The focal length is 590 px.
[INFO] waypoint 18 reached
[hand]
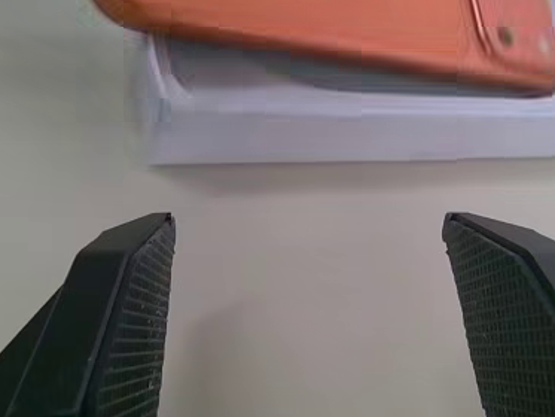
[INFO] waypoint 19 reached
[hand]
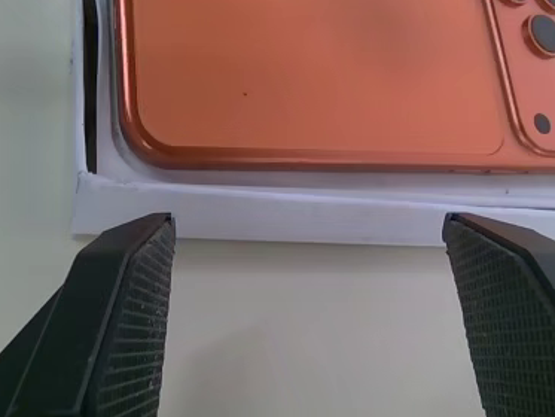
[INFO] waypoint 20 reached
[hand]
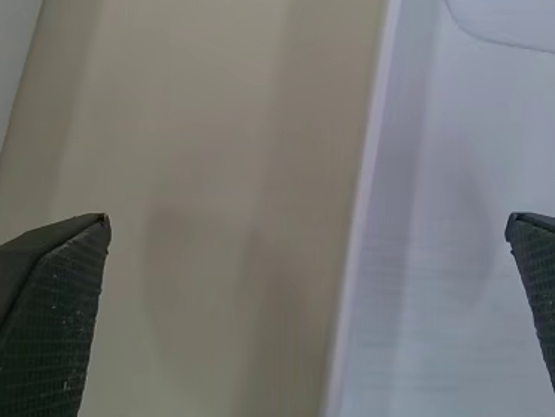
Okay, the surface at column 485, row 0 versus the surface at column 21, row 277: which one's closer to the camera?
surface at column 21, row 277

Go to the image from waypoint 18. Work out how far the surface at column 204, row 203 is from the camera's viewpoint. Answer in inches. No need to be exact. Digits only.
6

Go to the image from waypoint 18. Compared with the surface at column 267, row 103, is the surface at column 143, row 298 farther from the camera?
No.

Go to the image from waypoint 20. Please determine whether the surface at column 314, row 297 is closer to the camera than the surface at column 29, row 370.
No.

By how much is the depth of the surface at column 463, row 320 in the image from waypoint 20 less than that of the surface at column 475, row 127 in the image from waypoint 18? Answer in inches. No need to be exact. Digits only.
2

